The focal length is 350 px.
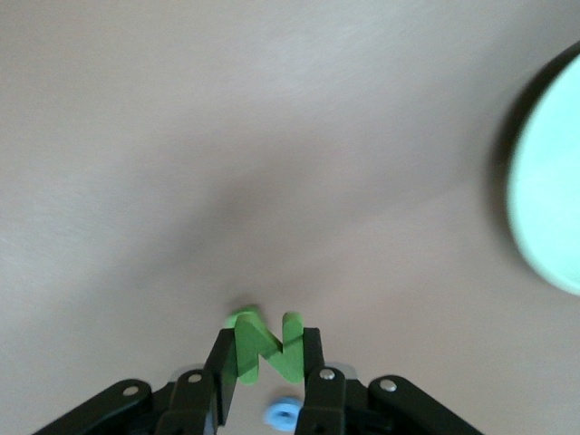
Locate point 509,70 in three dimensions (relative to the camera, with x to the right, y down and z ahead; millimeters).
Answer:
(147, -100, 234)

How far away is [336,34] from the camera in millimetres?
224

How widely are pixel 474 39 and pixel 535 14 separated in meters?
0.040

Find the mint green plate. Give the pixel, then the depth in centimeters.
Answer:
(553,190), 25.8 centimeters

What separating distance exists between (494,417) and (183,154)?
0.362 m

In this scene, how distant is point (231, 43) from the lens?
0.223 m

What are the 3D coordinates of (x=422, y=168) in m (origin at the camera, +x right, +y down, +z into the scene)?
(0.094, -0.037, 0.252)

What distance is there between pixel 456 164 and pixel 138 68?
0.228 metres

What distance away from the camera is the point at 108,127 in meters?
0.237

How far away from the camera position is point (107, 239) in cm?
26.1

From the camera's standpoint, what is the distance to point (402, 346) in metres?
0.298

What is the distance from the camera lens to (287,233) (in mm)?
264

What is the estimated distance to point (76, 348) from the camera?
11.37 inches

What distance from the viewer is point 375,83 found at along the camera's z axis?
23.4cm

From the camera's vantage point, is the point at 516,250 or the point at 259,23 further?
the point at 516,250

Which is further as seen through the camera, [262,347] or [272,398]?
[272,398]

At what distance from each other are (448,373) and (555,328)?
0.324 feet

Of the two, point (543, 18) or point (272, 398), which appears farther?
point (272, 398)
